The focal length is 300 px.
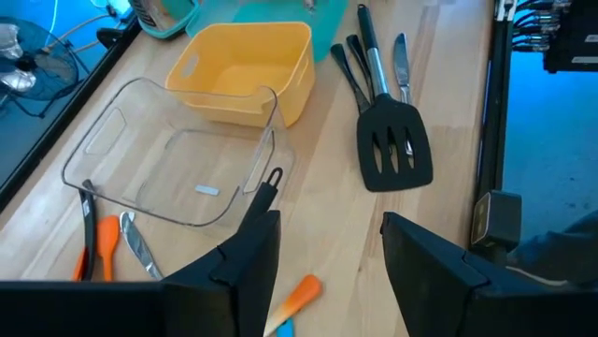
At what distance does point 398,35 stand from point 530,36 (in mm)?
276

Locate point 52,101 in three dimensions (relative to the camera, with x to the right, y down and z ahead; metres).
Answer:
(-1.851, -0.519, 2.223)

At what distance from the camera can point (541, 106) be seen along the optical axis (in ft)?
4.007

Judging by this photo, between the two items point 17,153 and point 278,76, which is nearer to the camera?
point 278,76

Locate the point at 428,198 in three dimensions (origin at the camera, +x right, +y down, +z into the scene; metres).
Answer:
(0.141, 0.030, 0.336)

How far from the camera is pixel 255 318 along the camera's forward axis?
0.247 ft

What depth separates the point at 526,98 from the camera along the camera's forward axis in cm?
125.4

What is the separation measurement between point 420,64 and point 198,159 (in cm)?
35.4

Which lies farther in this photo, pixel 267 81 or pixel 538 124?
pixel 538 124

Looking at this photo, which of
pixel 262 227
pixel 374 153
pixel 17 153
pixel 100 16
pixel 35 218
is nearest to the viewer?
pixel 262 227

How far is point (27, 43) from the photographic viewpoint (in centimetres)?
198.6

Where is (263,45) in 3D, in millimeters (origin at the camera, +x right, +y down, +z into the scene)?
(-60, -197, 471)

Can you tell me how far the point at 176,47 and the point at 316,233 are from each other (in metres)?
0.515

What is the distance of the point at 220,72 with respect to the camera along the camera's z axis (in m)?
0.526

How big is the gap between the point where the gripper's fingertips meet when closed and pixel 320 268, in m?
0.238

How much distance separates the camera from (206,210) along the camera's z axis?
40.9 cm

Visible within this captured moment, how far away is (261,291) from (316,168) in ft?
1.042

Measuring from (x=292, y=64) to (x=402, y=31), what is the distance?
0.178 meters

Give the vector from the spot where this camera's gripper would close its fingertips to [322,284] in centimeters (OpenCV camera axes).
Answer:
(1.2, 10.1, 21.3)

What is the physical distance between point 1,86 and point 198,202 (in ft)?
8.678

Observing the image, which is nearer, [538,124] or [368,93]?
[368,93]

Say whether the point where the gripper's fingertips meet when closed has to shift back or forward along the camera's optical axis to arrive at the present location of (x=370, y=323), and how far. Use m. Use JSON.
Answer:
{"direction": "forward", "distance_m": 0.183}

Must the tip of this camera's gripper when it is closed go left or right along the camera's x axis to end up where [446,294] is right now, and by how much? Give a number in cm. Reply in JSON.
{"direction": "right", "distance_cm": 2.2}

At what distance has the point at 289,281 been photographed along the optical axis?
1.091 ft

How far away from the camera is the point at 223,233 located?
38.4 centimetres

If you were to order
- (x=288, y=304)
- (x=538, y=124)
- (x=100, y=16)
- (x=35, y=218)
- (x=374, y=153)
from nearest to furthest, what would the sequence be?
(x=288, y=304) → (x=374, y=153) → (x=35, y=218) → (x=538, y=124) → (x=100, y=16)

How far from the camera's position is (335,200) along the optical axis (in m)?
0.365
